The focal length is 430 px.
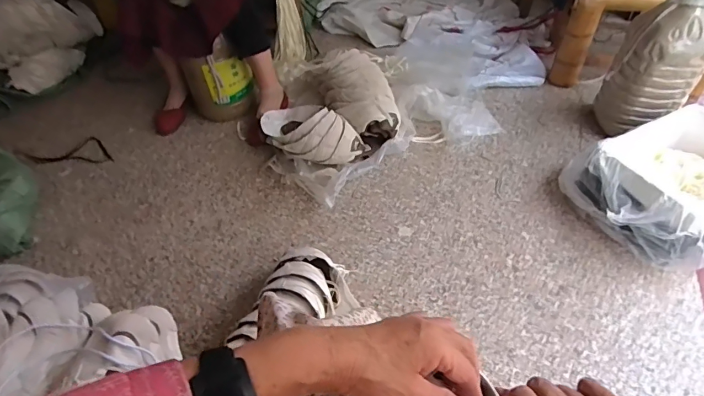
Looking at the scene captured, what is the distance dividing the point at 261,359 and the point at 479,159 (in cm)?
103.4

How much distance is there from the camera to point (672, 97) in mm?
1119

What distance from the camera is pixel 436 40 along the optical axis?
1569mm

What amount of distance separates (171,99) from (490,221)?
98.9 cm

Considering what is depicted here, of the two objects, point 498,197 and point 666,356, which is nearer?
point 666,356

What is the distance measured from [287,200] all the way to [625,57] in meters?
0.961

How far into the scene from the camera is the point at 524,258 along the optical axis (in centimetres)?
97.3

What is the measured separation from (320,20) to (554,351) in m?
1.429

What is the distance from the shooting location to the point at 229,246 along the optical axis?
101.7 cm

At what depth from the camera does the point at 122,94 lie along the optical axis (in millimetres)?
1387

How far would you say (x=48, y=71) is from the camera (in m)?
1.369

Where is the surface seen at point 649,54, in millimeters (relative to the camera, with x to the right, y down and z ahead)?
(736, -355, 1072)

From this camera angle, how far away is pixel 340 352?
0.291 meters

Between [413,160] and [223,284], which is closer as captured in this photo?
[223,284]

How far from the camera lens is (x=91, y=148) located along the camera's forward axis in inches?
48.08

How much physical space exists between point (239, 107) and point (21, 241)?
2.128 feet

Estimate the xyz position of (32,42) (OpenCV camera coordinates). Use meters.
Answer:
(-0.964, -0.468, 1.307)

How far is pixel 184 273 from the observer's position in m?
0.971

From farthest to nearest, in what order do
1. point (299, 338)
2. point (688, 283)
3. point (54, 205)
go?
point (54, 205) > point (688, 283) > point (299, 338)

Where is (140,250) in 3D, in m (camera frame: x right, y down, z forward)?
(-0.490, 0.122, 1.005)

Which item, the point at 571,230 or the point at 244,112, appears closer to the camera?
the point at 571,230

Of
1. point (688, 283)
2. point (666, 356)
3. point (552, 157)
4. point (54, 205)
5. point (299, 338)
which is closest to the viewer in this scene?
point (299, 338)

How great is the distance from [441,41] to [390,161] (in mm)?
629
